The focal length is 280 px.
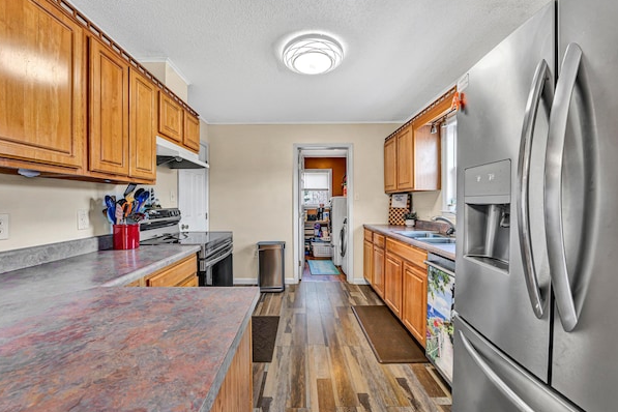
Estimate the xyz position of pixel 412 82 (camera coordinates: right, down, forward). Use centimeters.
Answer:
(102, -122, 277)

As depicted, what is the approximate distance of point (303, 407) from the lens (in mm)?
1674

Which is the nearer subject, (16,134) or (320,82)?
(16,134)

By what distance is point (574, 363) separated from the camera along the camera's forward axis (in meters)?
0.69

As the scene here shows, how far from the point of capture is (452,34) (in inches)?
77.7

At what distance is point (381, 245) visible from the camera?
3.28 metres

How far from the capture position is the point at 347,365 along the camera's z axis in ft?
6.85

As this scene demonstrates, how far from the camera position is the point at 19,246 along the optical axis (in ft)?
4.43

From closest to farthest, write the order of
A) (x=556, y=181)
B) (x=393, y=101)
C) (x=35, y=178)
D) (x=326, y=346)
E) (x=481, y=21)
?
(x=556, y=181)
(x=35, y=178)
(x=481, y=21)
(x=326, y=346)
(x=393, y=101)

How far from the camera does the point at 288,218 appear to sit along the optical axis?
13.5 feet

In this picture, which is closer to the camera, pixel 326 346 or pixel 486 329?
pixel 486 329

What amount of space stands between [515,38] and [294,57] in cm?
161

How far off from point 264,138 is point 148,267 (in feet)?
9.81

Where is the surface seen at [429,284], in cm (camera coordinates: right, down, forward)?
(87, 57, 206)

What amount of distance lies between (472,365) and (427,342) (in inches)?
43.8

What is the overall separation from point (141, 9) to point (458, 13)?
6.48 feet

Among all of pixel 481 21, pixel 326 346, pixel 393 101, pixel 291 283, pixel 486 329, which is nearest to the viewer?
pixel 486 329

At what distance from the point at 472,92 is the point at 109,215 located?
2.24 meters

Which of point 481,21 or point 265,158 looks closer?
point 481,21

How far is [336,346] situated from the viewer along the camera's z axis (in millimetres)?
2363

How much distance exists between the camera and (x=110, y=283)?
45.5 inches

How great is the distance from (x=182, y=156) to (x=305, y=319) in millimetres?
1990

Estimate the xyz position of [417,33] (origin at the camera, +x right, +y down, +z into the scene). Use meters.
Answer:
(0.76, -1.20, 1.96)
